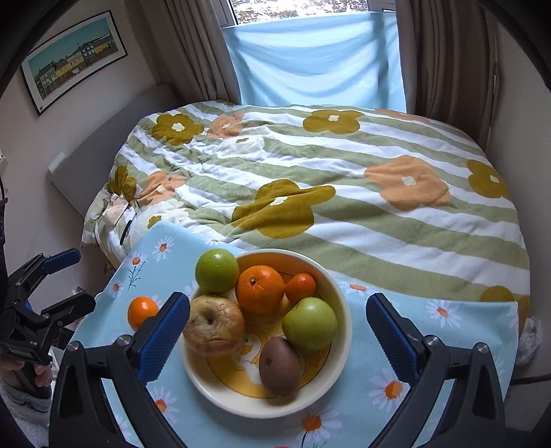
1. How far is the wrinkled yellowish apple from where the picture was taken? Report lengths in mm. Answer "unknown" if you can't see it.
194 mm
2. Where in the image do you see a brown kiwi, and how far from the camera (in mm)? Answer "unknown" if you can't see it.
(281, 367), 171 mm
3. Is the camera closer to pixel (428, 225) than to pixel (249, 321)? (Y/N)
N
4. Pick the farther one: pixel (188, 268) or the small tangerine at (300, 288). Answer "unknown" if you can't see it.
pixel (188, 268)
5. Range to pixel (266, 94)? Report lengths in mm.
1261 mm
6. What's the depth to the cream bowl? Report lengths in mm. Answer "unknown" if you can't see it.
205 mm
